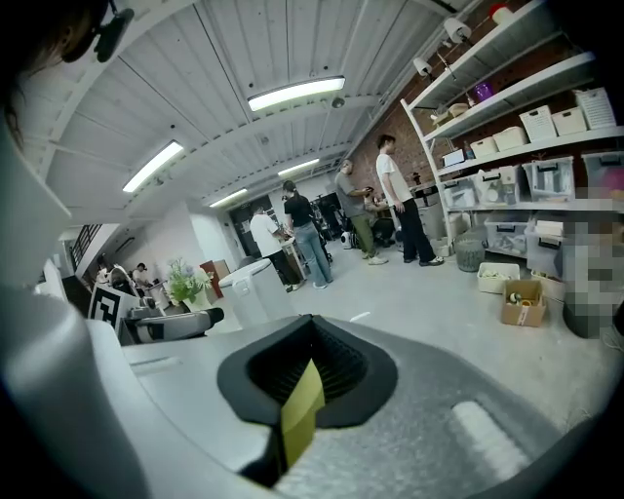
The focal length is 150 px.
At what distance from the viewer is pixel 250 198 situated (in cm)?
455.0

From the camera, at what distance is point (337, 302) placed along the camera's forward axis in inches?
62.16

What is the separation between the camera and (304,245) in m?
2.054

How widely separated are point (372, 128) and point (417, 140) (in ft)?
4.081

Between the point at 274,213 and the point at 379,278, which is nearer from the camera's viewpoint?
the point at 379,278

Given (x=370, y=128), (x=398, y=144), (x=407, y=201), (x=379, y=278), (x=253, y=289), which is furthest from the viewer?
(x=370, y=128)

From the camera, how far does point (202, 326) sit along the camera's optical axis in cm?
14.0

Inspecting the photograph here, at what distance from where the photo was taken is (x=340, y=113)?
232.8 centimetres

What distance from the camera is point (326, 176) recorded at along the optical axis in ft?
15.979

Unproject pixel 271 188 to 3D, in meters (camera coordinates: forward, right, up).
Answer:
(4.552, -1.376, 1.907)

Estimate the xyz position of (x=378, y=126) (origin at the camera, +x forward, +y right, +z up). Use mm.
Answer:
(2359, 1332, 2459)

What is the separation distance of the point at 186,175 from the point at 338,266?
3.606 meters

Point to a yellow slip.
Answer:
[303, 404]

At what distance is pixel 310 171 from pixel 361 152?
1773 mm

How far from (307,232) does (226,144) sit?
1987 mm

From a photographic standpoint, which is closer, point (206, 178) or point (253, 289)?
point (253, 289)

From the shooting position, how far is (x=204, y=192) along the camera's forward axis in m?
3.373

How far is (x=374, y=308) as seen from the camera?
4.088 ft
